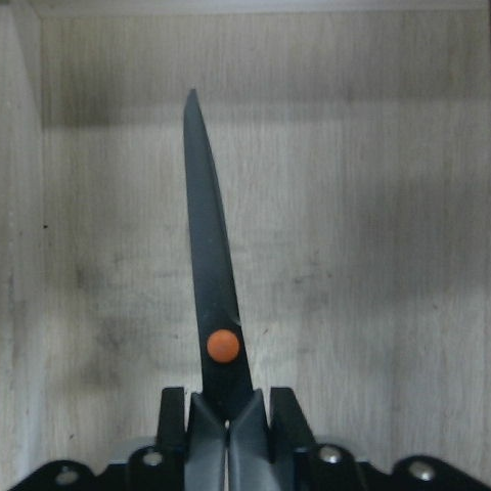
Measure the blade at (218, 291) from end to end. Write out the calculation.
Actual size: about 9.9 cm
Edges: (202, 116), (230, 418)
Size in the image = sqrt((230 - 202)^2 + (418 - 116)^2) = 303 px
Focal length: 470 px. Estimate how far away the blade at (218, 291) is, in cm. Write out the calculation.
Distance from the camera = focal length * actual size / size in the image = 470 * 9.9 / 303 = 15.4 cm
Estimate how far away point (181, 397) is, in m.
0.148
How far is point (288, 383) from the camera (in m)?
0.215
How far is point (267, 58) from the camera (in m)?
0.216
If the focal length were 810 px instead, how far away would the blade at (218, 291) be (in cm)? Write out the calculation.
Distance from the camera = focal length * actual size / size in the image = 810 * 9.9 / 303 = 26.5 cm
